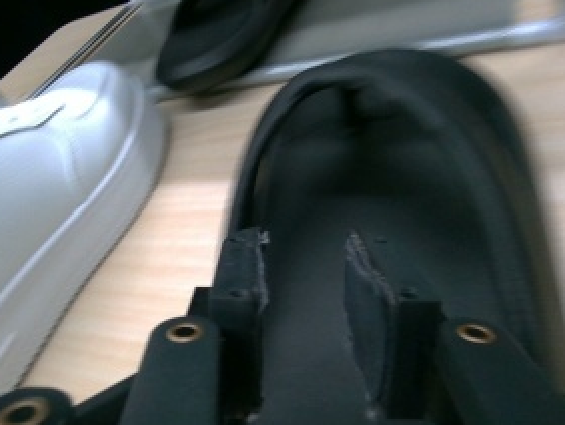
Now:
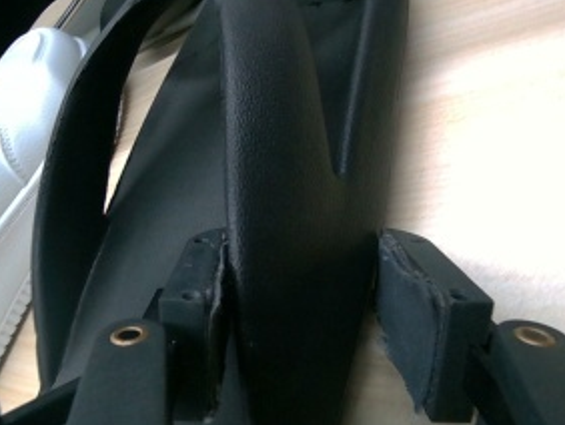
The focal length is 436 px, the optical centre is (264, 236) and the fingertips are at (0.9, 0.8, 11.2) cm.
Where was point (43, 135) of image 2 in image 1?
[104, 158]
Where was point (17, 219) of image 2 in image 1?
[73, 229]
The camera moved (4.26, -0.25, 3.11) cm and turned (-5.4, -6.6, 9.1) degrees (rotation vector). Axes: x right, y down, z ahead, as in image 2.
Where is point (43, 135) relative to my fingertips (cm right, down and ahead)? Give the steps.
Match in image 1: (104, 158)
Lens distortion: small
Without the rotation = (104, 158) rotated by (5.4, 6.6, -9.1) degrees = (143, 141)
Parallax in x = 143 − 43 = 100 px
Pixels from centre = 143 − 264 = -121 px
Depth = (focal length × move right − pixels from centre × move ahead) / parallax = (436 × 4.26 − (-121) × 3.11) / 100 = (1857.36 − (-376.31)) / 100 = 2233.67 / 100 = 22.3 cm
Right of the camera = (x − centre x) × depth / focal length = (43 − 264) × 22.3 / 436 = -11.3 cm
Down from the camera = (y − centre y) × depth / focal length = (135 − 236) × 22.3 / 436 = -5.2 cm
From the fingertips = (right, down, depth) − fingertips = (-11.3, -5.2, 22.3) − (0.9, 0.8, 11.2) = (-12.2, -6.0, 11.1) cm
Would closing now pinch that exact spot? no
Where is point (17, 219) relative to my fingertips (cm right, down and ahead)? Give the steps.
Match in image 1: (73, 229)
Lens distortion: small
Without the rotation = (73, 229) rotated by (5.4, 6.6, -9.1) degrees = (128, 214)
Parallax in x = 128 − 17 = 111 px
Pixels from centre = 128 − 264 = -136 px
Depth = (focal length × move right − pixels from centre × move ahead) / parallax = (436 × 4.26 − (-136) × 3.11) / 111 = (1857.36 − (-422.96)) / 111 = 2280.32 / 111 = 20.5 cm
Right of the camera = (x − centre x) × depth / focal length = (17 − 264) × 20.5 / 436 = -11.6 cm
Down from the camera = (y − centre y) × depth / focal length = (219 − 236) × 20.5 / 436 = -0.8 cm
From the fingertips = (right, down, depth) − fingertips = (-11.6, -0.8, 20.5) − (0.9, 0.8, 11.2) = (-12.5, -1.6, 9.3) cm
Would closing now pinch that exact spot? no
